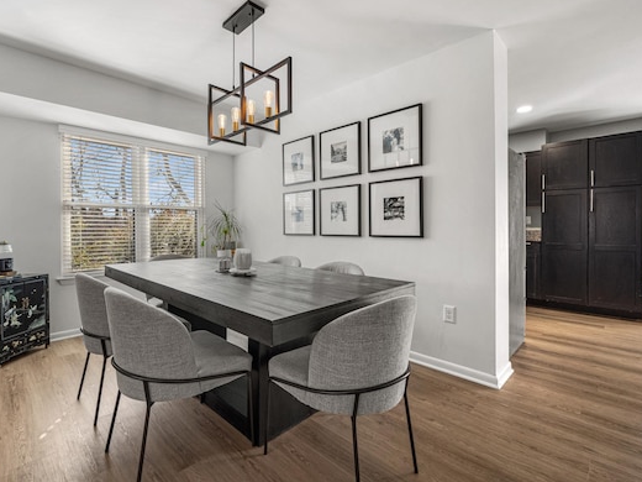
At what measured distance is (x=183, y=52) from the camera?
2657mm

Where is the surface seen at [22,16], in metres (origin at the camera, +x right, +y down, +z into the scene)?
(-2.03, -1.52, 2.08)

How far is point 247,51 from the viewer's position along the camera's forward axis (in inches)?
104

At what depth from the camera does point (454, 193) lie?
2.65 meters

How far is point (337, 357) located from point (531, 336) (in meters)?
3.27

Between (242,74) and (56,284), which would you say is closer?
(242,74)

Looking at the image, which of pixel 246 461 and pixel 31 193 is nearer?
pixel 246 461

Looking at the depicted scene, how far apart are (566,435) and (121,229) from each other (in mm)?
4292

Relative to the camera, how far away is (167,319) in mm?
1276

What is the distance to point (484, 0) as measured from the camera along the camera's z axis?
2117 mm

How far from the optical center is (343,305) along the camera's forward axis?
1.42 meters

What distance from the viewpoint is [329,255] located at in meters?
3.61

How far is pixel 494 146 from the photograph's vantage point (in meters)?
2.43

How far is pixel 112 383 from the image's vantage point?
2.35m

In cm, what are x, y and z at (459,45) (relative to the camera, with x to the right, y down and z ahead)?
(106, -150, 257)

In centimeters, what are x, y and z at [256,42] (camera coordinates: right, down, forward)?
(-51, -156, 252)

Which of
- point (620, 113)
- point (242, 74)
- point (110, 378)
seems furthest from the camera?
point (620, 113)

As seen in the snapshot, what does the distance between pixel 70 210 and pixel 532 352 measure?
15.8ft

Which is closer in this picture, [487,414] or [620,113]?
[487,414]

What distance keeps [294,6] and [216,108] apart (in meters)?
2.15

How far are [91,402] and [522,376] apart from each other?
3109 mm

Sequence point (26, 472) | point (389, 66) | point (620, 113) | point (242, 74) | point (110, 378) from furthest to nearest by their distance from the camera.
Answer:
point (620, 113)
point (389, 66)
point (110, 378)
point (242, 74)
point (26, 472)

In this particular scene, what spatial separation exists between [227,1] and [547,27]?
2.24m
